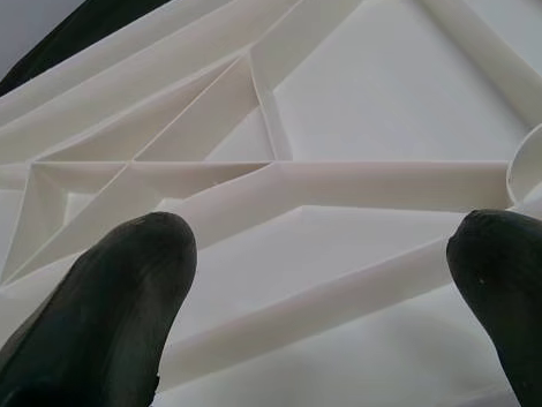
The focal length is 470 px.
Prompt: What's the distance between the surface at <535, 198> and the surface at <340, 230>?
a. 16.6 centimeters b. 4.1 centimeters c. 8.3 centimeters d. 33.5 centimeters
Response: c. 8.3 centimeters

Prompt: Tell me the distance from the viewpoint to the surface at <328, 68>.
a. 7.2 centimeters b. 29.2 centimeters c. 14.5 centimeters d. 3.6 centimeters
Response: b. 29.2 centimeters

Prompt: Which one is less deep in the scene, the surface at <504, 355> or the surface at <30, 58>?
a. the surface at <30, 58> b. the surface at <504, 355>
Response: b. the surface at <504, 355>

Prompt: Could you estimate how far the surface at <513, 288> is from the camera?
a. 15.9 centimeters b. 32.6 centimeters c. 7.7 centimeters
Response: c. 7.7 centimeters

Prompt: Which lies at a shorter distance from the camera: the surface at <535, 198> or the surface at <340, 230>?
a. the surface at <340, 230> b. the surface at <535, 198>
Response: b. the surface at <535, 198>

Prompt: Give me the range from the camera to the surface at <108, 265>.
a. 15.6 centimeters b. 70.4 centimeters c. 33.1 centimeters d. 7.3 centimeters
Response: d. 7.3 centimeters

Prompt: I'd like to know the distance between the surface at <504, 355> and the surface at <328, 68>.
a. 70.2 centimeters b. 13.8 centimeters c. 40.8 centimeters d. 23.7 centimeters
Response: d. 23.7 centimeters

